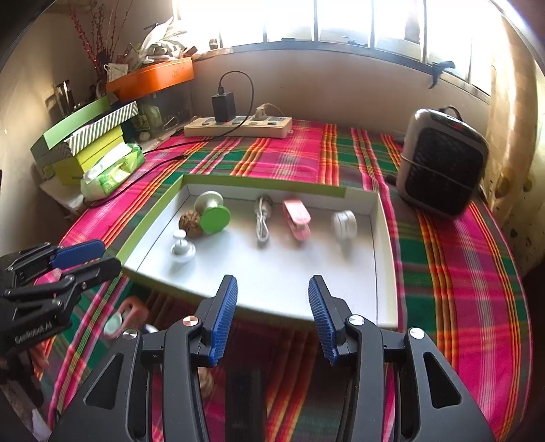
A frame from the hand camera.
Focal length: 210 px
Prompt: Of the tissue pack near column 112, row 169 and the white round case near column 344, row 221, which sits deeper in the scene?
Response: tissue pack

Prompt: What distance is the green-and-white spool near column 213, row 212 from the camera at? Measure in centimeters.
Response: 20.5

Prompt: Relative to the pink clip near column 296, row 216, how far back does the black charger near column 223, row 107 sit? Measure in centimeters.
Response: 20.2

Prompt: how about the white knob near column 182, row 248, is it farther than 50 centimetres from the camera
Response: no

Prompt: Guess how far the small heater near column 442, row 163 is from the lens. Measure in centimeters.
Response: 17.8

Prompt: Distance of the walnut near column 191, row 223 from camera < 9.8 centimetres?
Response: no

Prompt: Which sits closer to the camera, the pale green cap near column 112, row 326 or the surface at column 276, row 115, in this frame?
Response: pale green cap near column 112, row 326

